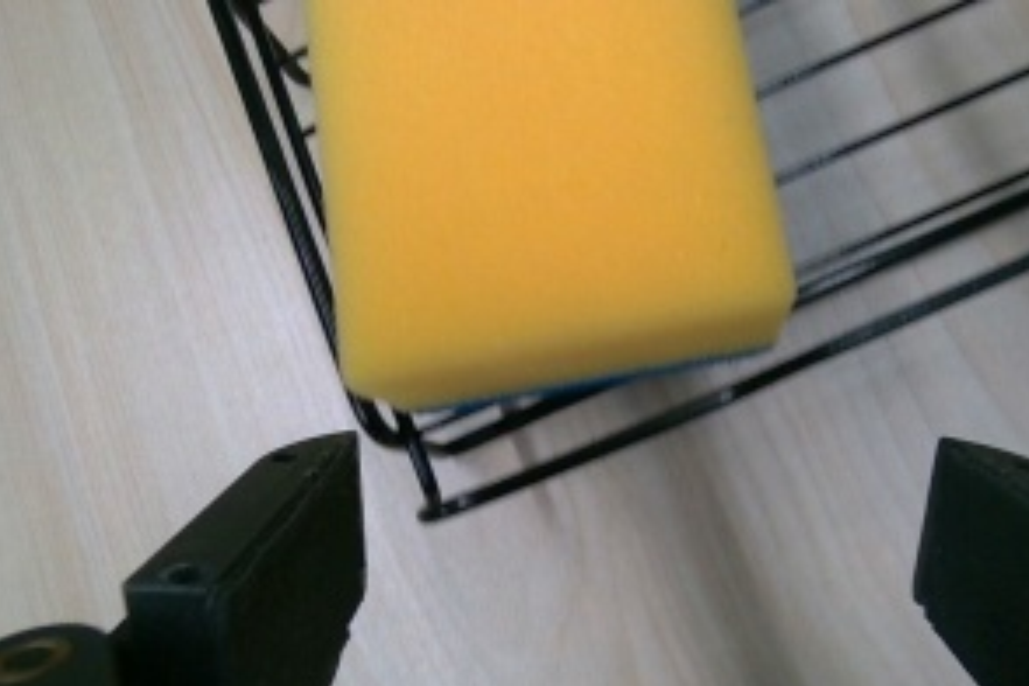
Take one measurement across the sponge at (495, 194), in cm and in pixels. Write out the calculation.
Actual size ≈ 6.3 cm
Endpoints: (327, 210), (766, 170)
Apparent size = √((766 − 327)² + (210 − 170)²) = 441 px
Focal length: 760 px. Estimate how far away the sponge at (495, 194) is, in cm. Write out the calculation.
Depth = focal length × actual size / apparent size = 760 × 6.3 / 441 = 10.9 cm
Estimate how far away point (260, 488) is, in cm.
8.0
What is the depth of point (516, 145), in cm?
10.8
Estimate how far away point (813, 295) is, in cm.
17.3
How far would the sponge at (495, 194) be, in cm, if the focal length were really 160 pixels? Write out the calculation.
Depth = focal length × actual size / apparent size = 160 × 6.3 / 441 = 2.3 cm
